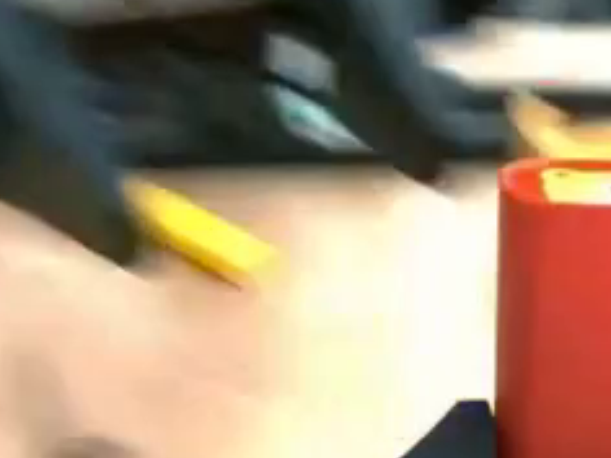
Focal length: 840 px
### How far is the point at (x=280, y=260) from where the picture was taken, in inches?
17.7in

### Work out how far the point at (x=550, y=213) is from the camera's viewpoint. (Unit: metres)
0.079m

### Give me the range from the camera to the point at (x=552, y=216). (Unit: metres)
0.079m

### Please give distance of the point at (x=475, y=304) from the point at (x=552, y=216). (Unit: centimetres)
36.0cm

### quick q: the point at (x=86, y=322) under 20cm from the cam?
no

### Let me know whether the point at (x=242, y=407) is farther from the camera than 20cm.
yes

